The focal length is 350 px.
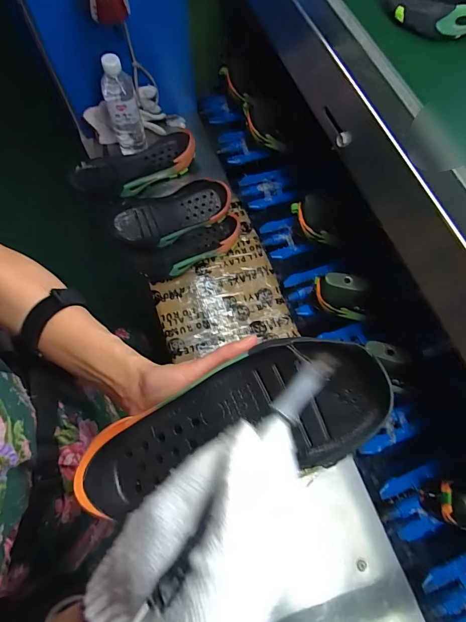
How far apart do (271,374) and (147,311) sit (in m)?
0.453

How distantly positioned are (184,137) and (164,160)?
66 millimetres

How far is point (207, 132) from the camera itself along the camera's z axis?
3.036 ft

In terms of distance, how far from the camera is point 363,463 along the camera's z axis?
81.8cm

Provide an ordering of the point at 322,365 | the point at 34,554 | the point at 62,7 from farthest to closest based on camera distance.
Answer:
1. the point at 62,7
2. the point at 34,554
3. the point at 322,365

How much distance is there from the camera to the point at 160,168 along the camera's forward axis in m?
0.783

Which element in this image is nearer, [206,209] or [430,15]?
[430,15]

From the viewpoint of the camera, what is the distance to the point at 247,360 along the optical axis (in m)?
0.275

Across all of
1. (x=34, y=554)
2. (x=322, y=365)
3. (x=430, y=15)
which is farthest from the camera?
(x=430, y=15)

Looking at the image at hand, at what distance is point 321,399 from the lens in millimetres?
258

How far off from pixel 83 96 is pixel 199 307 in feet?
1.868

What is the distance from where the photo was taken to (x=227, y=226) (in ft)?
2.395

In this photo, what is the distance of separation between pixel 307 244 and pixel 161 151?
39.0 cm

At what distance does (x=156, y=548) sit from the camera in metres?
0.181

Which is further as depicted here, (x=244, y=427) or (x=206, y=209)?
(x=206, y=209)

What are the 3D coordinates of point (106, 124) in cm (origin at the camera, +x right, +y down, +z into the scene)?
(-28.1, -41.3, 78.1)

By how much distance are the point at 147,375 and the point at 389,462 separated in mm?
711

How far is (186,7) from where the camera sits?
0.696 meters

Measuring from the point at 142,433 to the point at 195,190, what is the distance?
53.4 centimetres

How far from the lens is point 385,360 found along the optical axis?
568 millimetres

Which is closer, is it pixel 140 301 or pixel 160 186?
pixel 140 301

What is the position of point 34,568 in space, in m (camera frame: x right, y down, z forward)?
(-0.187, 0.243, 0.332)

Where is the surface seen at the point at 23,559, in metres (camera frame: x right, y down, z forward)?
(-0.188, 0.223, 0.316)
